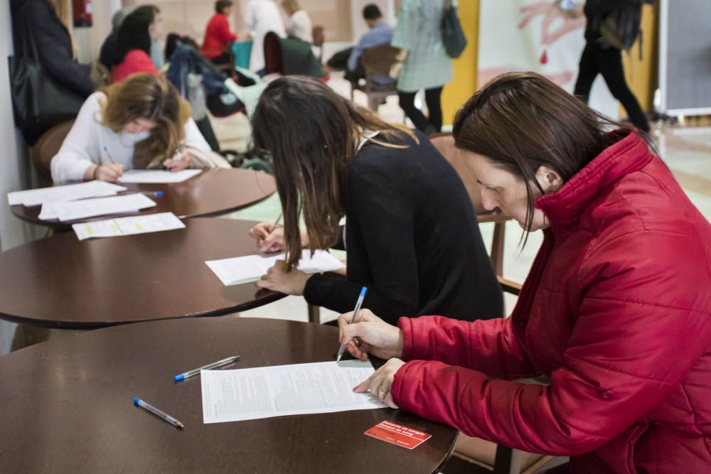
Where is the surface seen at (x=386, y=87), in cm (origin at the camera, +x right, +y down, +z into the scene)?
(30, -147, 762)

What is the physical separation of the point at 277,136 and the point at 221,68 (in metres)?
6.88

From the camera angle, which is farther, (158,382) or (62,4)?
(62,4)

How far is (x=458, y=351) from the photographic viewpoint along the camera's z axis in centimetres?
143

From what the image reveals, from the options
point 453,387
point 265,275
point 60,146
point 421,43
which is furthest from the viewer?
point 421,43

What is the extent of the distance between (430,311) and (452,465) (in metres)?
0.38

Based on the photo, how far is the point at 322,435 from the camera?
1.17m

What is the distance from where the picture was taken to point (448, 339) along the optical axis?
1426 millimetres

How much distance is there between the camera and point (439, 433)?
1171 mm

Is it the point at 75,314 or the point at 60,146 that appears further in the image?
the point at 60,146

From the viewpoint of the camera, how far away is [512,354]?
1413 millimetres

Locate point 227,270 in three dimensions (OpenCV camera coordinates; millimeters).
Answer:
(-334, 87, 2027)

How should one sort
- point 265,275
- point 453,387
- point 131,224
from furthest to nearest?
point 131,224, point 265,275, point 453,387

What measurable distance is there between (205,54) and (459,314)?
7256 millimetres

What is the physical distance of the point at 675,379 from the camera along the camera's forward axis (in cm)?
103

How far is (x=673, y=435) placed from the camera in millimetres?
1095

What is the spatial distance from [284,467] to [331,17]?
1147 centimetres

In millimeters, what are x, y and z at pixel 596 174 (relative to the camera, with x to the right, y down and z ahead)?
(343, -89, 1106)

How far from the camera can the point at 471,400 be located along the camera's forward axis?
3.82ft

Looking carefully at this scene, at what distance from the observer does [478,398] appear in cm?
116

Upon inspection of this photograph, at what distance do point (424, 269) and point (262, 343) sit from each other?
0.49 metres

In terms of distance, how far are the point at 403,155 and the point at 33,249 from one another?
1208 mm

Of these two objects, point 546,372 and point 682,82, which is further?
point 682,82
